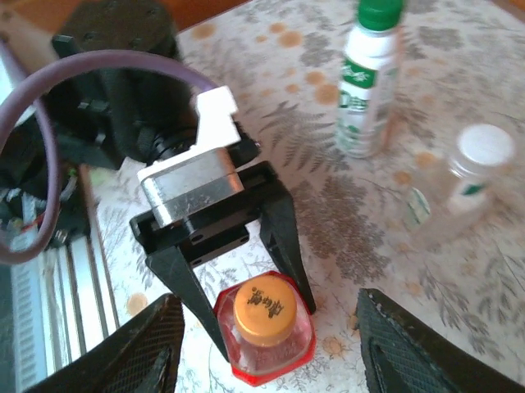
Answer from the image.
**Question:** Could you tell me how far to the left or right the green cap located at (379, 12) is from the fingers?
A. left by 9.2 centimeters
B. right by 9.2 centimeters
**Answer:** B

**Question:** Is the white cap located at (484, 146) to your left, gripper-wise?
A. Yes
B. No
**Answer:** B

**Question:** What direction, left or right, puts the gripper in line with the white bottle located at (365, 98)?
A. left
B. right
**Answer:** B

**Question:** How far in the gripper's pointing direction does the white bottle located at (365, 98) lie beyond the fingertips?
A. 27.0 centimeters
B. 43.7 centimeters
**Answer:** A

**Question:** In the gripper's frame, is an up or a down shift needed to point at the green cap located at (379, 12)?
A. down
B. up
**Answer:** B

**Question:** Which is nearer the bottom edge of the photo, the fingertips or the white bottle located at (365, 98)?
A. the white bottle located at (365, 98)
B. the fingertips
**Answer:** B

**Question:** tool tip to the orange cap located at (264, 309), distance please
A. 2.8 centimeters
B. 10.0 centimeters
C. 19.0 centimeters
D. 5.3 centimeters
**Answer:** D

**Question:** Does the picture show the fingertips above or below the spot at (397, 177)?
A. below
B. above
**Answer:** A

